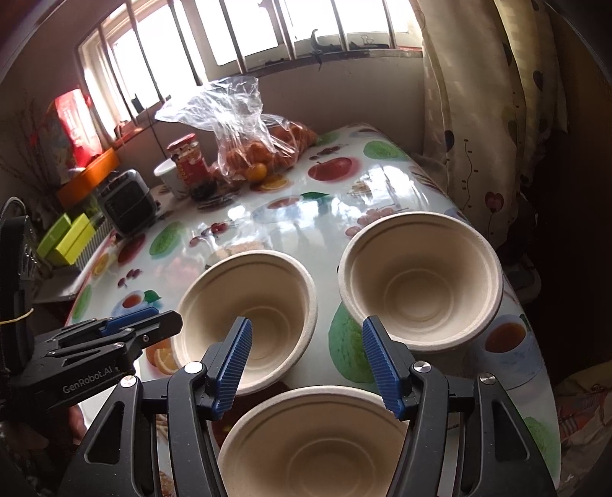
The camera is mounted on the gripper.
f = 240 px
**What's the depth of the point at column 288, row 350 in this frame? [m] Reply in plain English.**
The depth of the point at column 288, row 350 is 0.188 meters.

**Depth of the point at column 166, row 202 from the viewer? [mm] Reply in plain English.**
The point at column 166, row 202 sits 504 millimeters from the camera.

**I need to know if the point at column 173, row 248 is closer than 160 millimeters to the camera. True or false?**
false

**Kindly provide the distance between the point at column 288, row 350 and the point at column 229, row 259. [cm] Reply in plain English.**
The distance of the point at column 288, row 350 from the point at column 229, row 259 is about 9.9 centimeters.

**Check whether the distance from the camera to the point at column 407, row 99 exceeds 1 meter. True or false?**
false

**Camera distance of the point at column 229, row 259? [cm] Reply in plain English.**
The point at column 229, row 259 sits 21.5 centimeters from the camera.

